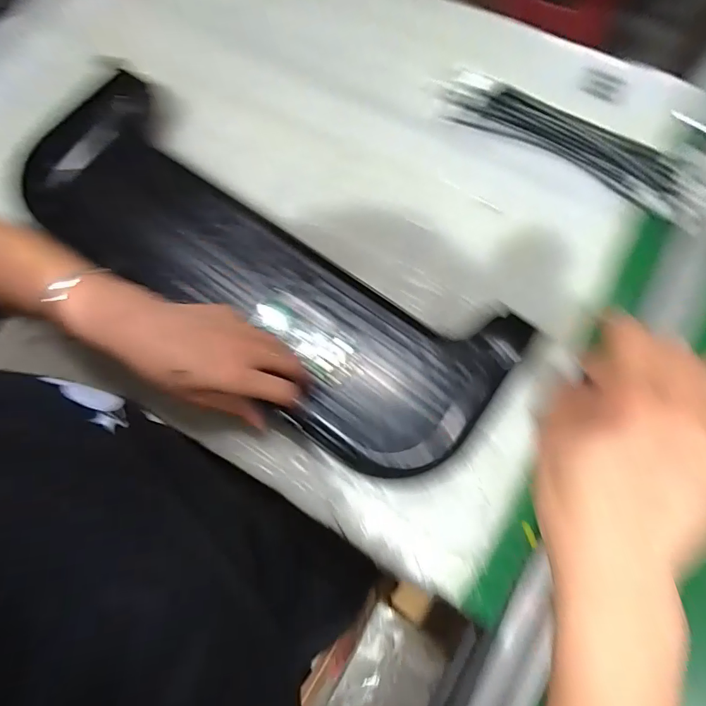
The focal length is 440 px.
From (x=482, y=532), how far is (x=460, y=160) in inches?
14.42

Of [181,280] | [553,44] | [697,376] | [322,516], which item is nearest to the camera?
[697,376]

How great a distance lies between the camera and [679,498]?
185 mm

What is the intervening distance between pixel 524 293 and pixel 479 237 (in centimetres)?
7.4

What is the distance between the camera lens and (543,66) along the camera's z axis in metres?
0.509

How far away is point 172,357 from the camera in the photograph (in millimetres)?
303

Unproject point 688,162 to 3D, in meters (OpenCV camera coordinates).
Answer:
(0.342, -0.194, 0.453)

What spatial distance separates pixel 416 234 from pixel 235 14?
36.5 cm

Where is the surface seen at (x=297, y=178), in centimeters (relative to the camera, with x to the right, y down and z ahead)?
(-5.8, -18.1, 46.1)

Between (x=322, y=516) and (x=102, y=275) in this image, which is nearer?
(x=102, y=275)

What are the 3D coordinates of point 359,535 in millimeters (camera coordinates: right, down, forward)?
(5, 151, 367)

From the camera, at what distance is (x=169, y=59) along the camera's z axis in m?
0.503

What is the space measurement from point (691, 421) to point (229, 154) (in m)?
0.465

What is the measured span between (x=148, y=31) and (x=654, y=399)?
625 millimetres

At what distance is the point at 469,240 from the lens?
44.6cm

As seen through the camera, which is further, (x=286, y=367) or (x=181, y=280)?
(x=181, y=280)

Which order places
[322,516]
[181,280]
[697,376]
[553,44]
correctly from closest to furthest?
[697,376], [322,516], [181,280], [553,44]

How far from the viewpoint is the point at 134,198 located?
0.437 m

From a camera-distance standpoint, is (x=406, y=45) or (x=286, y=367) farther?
(x=406, y=45)

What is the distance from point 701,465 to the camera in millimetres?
183

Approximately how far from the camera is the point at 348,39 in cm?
51.8

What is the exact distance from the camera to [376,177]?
466 mm

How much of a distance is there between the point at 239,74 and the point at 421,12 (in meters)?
0.228
